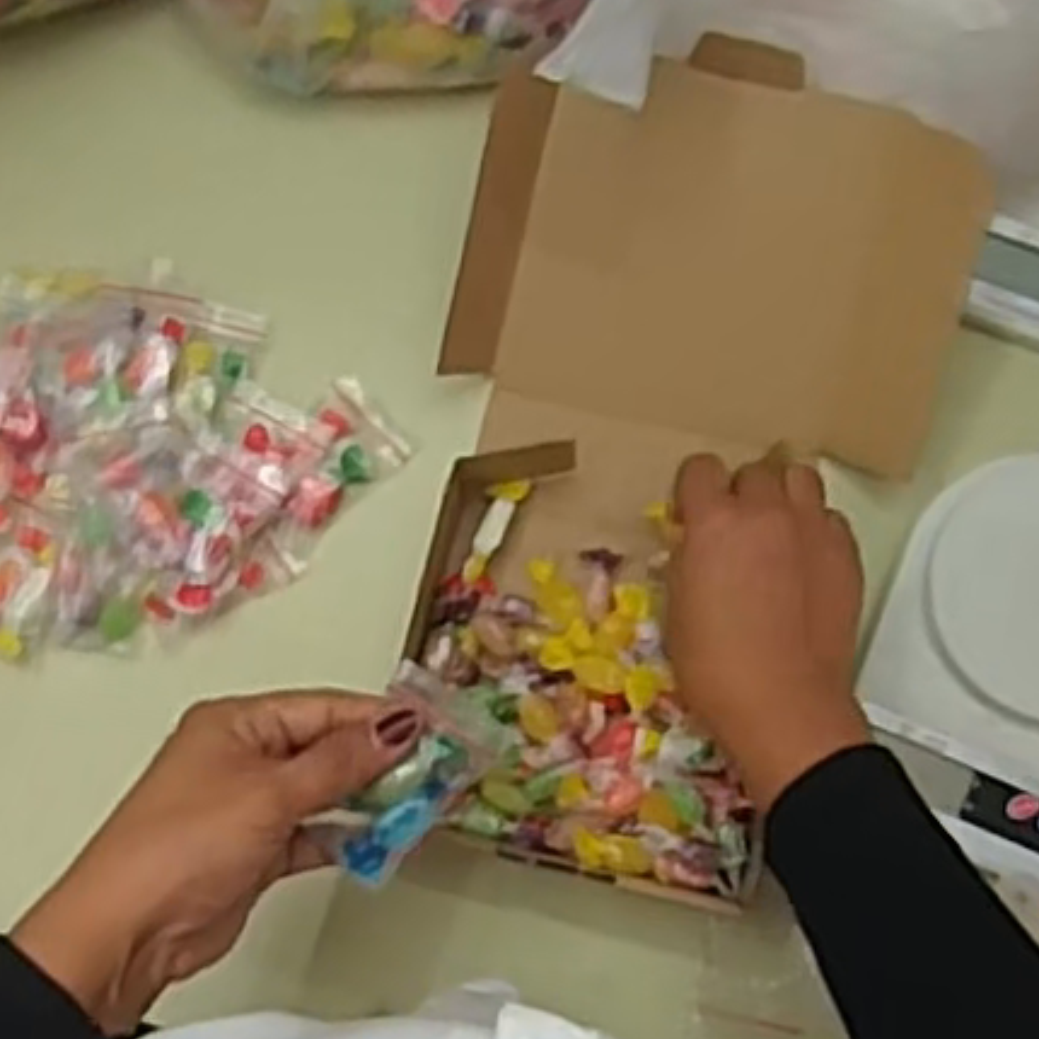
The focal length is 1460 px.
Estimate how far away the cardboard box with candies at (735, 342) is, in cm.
62.9
